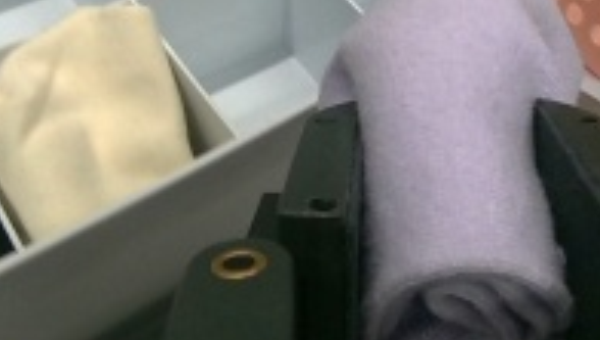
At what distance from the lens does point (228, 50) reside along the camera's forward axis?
0.264m

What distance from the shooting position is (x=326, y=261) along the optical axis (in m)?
0.072

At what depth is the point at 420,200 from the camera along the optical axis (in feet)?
0.263

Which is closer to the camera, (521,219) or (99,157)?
(521,219)

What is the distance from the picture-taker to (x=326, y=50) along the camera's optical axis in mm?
254

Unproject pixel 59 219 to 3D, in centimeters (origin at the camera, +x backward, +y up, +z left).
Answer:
(-17.8, -1.2, 6.0)

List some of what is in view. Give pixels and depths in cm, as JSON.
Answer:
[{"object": "cream sock", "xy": [78, 120], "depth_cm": 19.9}, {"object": "rolled lilac sock", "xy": [466, 197], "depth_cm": 7.9}]

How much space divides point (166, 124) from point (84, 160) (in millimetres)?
25

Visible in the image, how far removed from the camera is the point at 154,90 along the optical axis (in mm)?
204

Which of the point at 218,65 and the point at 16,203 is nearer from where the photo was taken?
the point at 16,203

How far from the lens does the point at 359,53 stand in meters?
0.097

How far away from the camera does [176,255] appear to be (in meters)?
0.197

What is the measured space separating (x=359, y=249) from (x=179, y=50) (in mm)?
178

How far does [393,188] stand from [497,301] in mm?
18

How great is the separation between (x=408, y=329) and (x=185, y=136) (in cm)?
13.2

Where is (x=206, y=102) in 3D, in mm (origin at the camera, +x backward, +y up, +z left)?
(-199, 20, 27)

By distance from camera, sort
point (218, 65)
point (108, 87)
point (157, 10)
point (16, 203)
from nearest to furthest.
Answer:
point (16, 203), point (108, 87), point (157, 10), point (218, 65)

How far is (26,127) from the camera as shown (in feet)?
0.615
